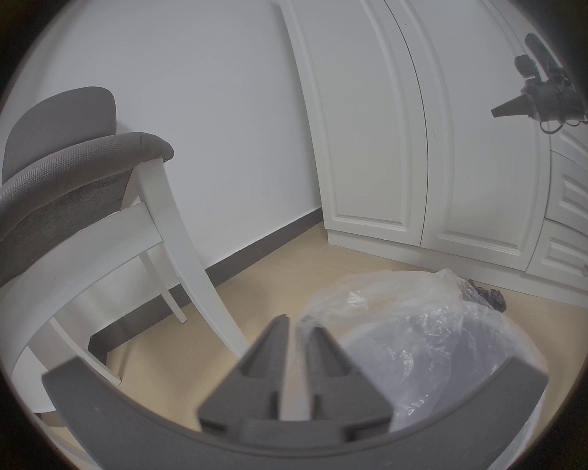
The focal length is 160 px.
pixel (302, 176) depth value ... 90 cm.
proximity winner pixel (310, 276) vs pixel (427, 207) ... Pixel (427, 207).
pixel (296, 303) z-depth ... 46 cm.
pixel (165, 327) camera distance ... 41 cm.
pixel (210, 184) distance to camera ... 56 cm.
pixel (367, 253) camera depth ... 62 cm.
